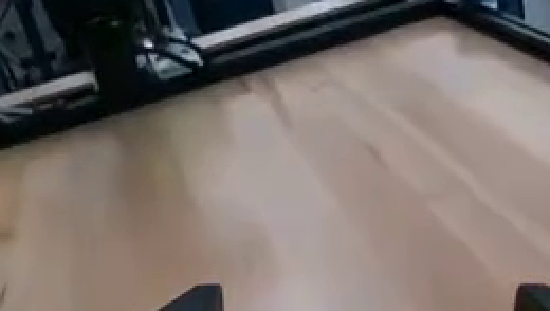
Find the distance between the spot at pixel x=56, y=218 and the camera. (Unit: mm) ~514 millimeters
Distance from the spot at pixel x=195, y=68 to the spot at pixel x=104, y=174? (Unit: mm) ~169 millimeters
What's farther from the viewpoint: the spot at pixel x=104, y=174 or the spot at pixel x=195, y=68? the spot at pixel x=195, y=68
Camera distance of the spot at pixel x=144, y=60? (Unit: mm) ~683 millimeters
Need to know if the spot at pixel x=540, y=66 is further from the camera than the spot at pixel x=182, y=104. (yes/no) no
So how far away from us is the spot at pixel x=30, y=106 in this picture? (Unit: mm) ~700 millimeters
